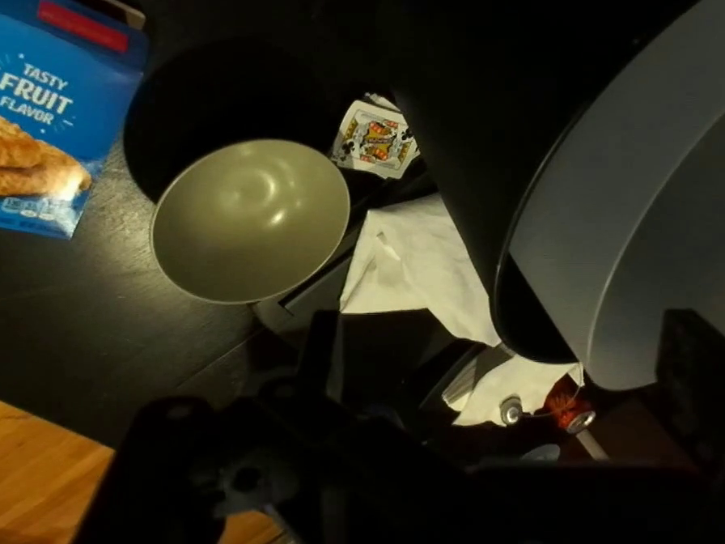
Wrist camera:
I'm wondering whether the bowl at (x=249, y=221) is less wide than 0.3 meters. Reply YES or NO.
YES
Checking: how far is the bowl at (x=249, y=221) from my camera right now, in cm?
about 54.0 centimeters
